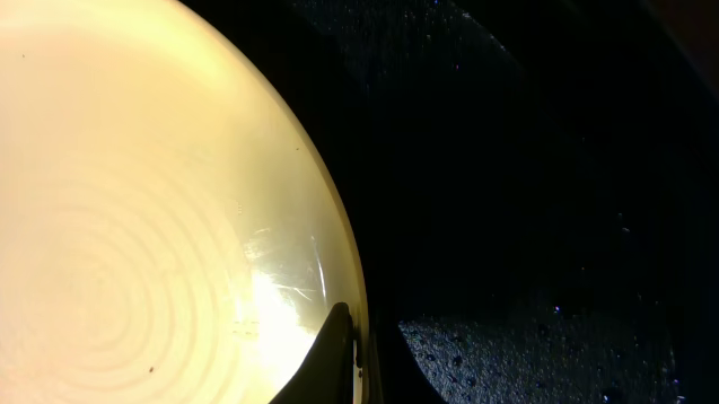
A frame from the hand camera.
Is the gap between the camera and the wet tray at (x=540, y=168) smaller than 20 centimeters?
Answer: yes
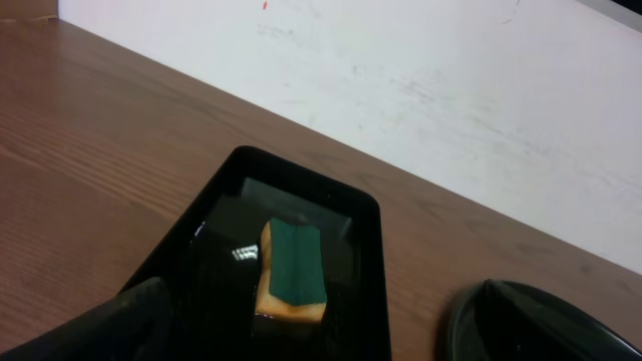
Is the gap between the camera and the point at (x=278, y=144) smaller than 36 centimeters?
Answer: no
